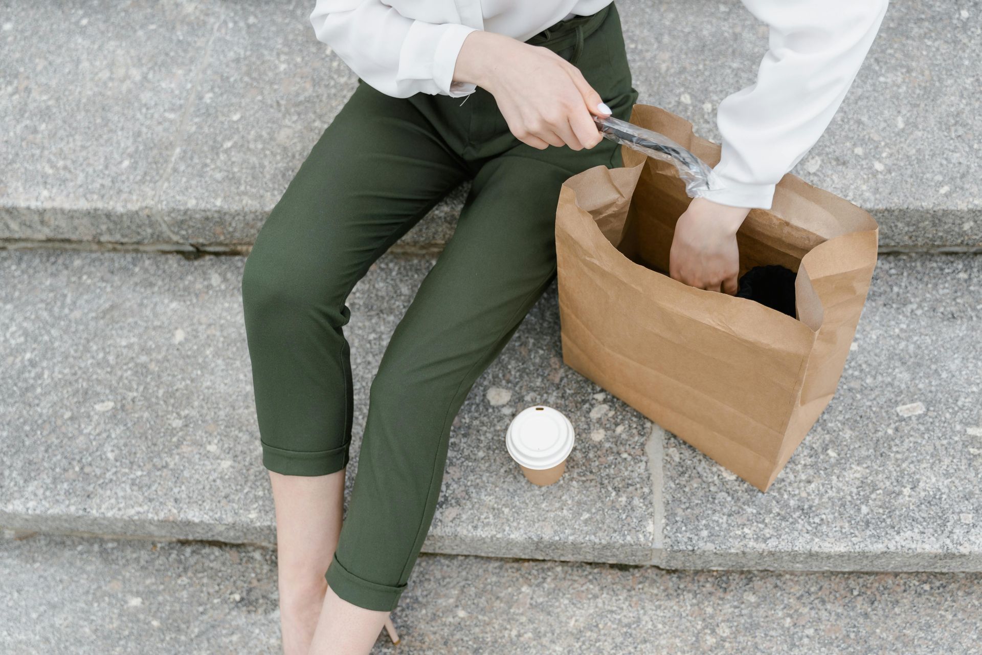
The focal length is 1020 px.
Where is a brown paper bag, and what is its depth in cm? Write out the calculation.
Location: (703, 331)
Opposite edges: (562, 190), (830, 399)
Size in the image = sqrt((830 - 562)^2 + (399 - 190)^2) = 340 px
Actual size: about 40.5 cm
Distance from the camera = focal length * actual size / size in the image = 1020 * 40.5 / 340 = 121.5 cm
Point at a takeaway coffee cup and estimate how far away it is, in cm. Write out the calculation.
Location: (540, 443)
Opposite edges: (535, 405), (545, 485)
Size in the image = sqrt((545 - 535)^2 + (485 - 405)^2) = 81 px
Actual size: about 10.4 cm
Distance from the camera = focal length * actual size / size in the image = 1020 * 10.4 / 81 = 131.0 cm
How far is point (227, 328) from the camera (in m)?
1.62
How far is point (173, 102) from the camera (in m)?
1.72
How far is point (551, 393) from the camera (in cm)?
149.1
